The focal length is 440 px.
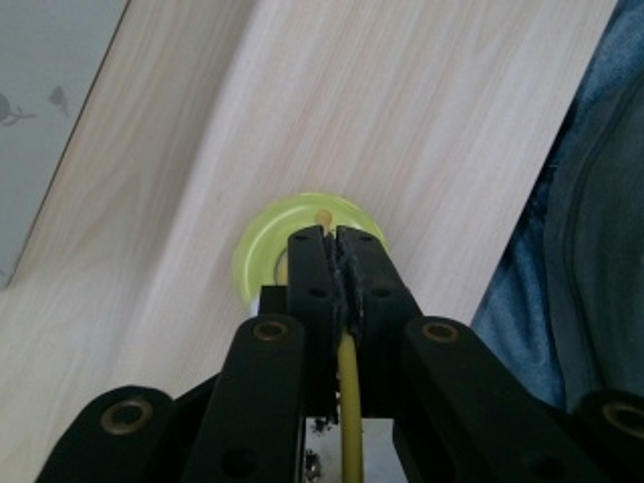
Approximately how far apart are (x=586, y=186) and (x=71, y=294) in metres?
0.339

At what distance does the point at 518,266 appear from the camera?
12.42 inches

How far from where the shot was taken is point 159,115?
286 mm

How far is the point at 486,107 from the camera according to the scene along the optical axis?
28.3 centimetres

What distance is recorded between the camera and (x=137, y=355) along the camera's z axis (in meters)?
0.286

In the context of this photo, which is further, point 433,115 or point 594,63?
point 594,63

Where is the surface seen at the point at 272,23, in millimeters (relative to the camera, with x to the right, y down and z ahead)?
(-33, -144, 285)

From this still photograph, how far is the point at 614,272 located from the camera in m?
0.265

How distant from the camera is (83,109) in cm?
28.6

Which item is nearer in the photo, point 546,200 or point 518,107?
point 518,107

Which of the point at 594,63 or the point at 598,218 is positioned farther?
the point at 594,63

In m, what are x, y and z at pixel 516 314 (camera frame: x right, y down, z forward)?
(0.133, 0.051, 0.310)

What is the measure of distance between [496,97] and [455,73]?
0.030 metres

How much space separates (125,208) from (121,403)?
0.837ft

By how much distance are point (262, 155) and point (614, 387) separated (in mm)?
262

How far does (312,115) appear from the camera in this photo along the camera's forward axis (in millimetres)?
285

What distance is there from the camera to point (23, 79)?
222 millimetres
